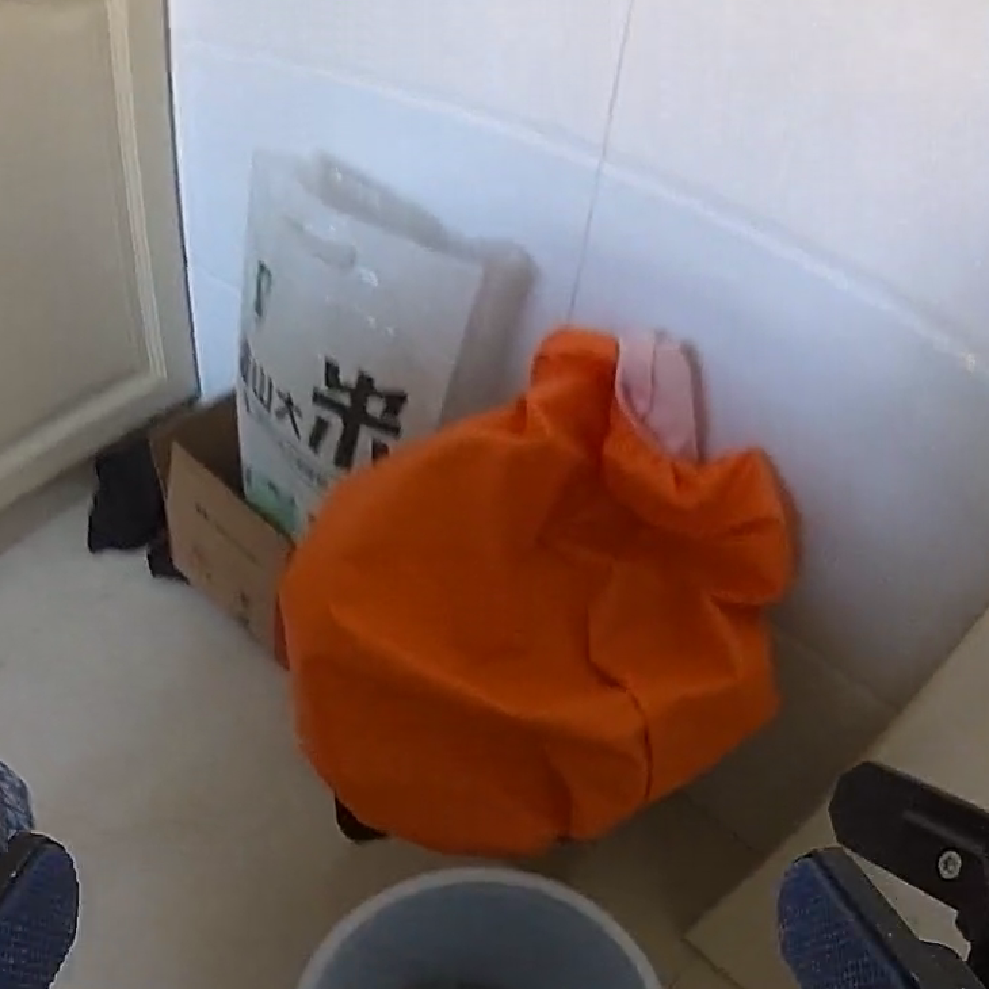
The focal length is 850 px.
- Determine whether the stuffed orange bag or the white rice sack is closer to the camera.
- The stuffed orange bag.
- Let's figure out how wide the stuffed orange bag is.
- 37.9 cm.
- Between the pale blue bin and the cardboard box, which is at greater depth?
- The cardboard box.
